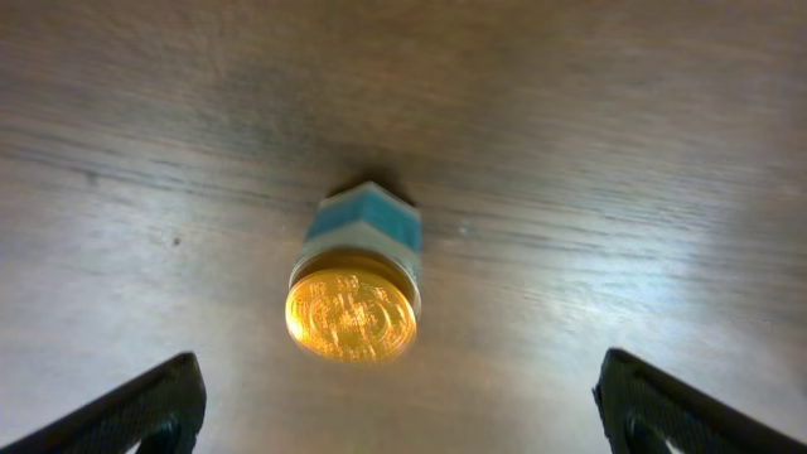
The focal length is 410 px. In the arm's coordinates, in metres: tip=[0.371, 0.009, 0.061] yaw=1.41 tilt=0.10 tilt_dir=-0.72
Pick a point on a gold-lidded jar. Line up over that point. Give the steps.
Gold-lidded jar: at (354, 295)
Going straight down, the gripper lands at: (405, 311)
Gap right in the picture ≈ -0.013 m
Gap up in the picture ≈ 0.006 m
Picture right, in the arm's axes = (cos(yaw), sin(yaw)) = (cos(1.41), sin(1.41)) = (0.160, 0.987)
Picture up, in the arm's axes = (-sin(yaw), cos(yaw)) = (-0.987, 0.160)
Move = gap right · picture right + gap up · picture up = -0.013 · (0.160, 0.987) + 0.006 · (-0.987, 0.160) = (-0.008, -0.012) m
Target = tip + move = (0.371, 0.009) + (-0.008, -0.012) = (0.363, -0.003) m
Length of the move = √((-0.008)² + (-0.012)²) = 0.014 m
Lined up to begin with (within 0.02 m)? 0.014 < 0.02, so yes
